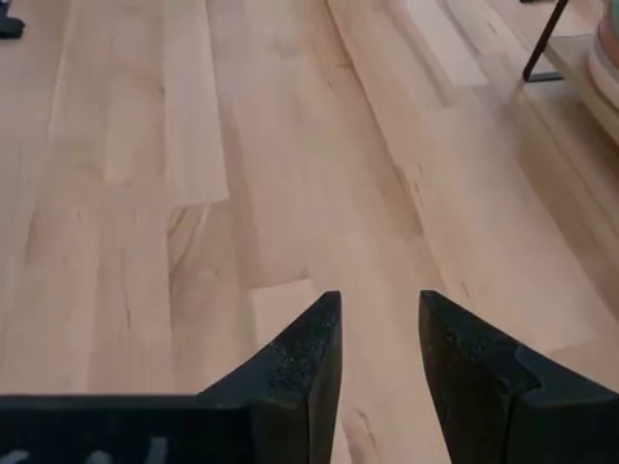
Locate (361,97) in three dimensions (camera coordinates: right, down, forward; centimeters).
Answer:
(5.1, -13.0, 40.3)

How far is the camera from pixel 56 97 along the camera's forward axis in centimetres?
38.9

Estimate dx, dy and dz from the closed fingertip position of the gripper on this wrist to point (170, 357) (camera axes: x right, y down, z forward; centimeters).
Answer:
(-10.4, 5.8, 15.5)

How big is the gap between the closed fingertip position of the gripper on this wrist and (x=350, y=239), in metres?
0.20

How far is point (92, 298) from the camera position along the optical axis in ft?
0.93

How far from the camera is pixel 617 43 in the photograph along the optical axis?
0.32 meters

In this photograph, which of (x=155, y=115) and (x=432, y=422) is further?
(x=155, y=115)

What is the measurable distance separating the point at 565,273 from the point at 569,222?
2.04 inches

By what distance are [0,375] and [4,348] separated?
0.02m

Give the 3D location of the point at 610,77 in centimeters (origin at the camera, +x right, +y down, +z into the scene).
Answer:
(25.1, -12.9, 32.6)

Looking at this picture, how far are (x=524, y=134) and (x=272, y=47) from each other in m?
0.27

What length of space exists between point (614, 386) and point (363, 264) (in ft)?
0.60

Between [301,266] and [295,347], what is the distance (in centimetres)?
22.5

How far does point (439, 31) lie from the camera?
471 mm

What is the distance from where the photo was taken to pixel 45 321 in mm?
274

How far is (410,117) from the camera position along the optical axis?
0.39 metres

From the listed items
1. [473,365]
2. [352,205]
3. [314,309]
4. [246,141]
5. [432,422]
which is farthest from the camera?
[246,141]

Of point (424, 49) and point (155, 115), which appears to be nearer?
point (155, 115)

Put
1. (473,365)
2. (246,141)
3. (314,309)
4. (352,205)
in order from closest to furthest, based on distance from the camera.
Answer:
(473,365) → (314,309) → (352,205) → (246,141)

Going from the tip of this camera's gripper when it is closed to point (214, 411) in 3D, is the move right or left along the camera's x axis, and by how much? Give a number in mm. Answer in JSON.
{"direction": "left", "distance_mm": 28}

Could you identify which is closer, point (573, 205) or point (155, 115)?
point (573, 205)

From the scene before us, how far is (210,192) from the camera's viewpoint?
334 millimetres

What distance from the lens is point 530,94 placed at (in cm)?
41.4

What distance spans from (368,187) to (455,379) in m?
0.27

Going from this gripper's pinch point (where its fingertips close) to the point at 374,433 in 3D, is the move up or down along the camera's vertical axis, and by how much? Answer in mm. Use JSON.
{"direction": "down", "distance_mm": 98}

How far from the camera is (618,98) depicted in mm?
324

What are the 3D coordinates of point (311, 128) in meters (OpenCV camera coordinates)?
(0.003, -0.093, 0.377)
